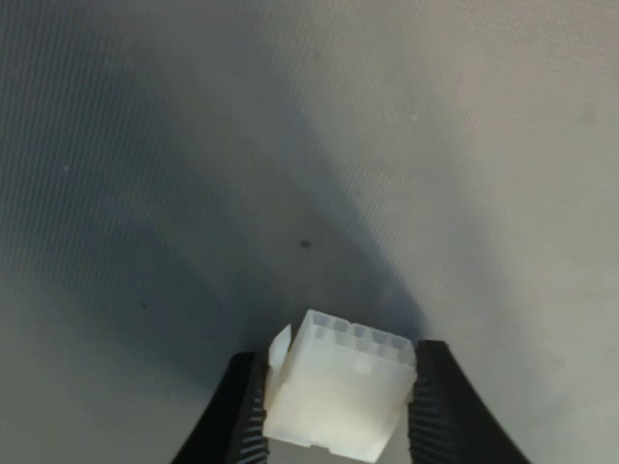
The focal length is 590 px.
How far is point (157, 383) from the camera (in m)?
0.124
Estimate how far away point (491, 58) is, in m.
0.096
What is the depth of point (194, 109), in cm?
9.7
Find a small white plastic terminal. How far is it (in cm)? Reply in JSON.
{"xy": [338, 393], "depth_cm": 11.5}
